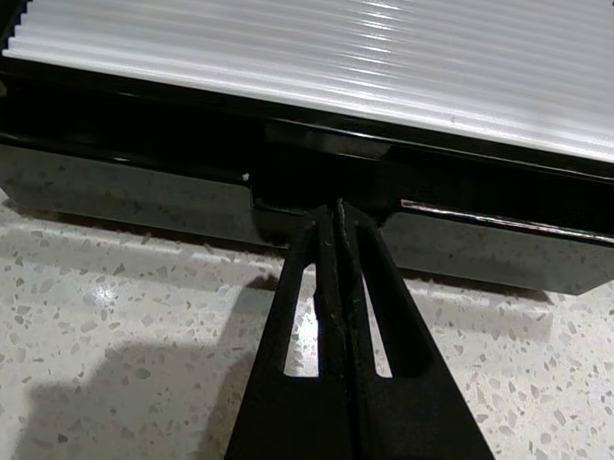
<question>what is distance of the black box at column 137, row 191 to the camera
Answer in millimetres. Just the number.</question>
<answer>159</answer>
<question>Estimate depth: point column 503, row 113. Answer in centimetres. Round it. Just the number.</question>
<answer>16</answer>
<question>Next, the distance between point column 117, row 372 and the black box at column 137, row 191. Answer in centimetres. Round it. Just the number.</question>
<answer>6</answer>
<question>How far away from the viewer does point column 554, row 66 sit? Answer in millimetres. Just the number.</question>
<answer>170</answer>
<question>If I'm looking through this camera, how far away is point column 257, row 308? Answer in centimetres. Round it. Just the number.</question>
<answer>19</answer>
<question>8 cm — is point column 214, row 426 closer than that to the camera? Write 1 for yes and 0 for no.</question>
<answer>0</answer>
